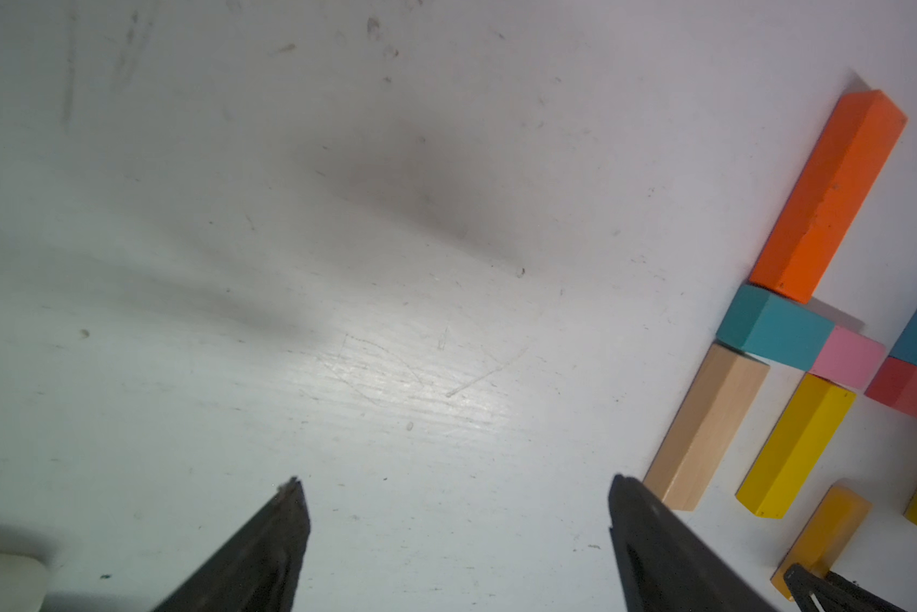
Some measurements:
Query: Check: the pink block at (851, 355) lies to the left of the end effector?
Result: nope
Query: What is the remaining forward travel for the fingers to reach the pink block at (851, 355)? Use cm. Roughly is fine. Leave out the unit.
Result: 11
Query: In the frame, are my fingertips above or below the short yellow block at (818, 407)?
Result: below
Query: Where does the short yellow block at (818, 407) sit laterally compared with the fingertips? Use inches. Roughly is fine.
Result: 8 right
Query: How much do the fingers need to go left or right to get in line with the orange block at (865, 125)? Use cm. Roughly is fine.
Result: 17 right
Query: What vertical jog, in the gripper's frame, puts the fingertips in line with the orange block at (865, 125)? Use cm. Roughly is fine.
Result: 8 up
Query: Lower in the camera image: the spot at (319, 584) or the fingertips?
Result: the spot at (319, 584)
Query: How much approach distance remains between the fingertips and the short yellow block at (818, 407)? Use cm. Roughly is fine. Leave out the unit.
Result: 10
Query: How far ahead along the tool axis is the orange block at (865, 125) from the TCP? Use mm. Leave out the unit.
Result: 108
